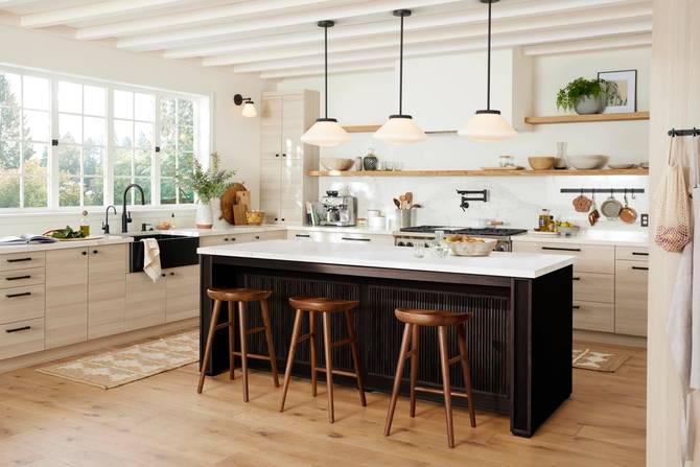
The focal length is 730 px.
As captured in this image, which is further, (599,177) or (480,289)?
(599,177)

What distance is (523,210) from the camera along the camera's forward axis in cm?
739

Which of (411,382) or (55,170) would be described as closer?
(411,382)

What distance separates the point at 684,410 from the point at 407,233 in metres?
4.21

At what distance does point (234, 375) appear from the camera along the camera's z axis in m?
5.29

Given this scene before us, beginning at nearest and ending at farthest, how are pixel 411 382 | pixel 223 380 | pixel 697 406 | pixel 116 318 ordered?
pixel 697 406 < pixel 411 382 < pixel 223 380 < pixel 116 318

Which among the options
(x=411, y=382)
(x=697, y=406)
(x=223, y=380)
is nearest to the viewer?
(x=697, y=406)

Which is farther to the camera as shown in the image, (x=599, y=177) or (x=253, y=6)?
(x=599, y=177)

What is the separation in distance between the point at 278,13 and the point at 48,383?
3.23m

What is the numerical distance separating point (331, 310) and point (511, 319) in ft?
3.48

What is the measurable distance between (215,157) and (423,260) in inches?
159

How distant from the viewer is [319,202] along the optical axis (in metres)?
8.40

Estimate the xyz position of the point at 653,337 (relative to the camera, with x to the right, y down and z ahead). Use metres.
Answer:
(1.35, 0.46, 3.24)

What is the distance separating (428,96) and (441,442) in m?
4.15

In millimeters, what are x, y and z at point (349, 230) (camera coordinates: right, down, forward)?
(-6, -33, 7730)

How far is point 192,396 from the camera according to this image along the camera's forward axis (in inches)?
188

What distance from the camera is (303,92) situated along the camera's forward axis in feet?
27.1

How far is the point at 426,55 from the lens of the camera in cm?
723

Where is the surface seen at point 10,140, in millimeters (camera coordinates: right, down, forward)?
(-2838, -778, 6105)

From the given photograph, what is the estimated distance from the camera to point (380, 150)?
8219mm

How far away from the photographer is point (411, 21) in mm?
5801

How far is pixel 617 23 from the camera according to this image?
5816mm

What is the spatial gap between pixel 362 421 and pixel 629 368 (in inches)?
95.3
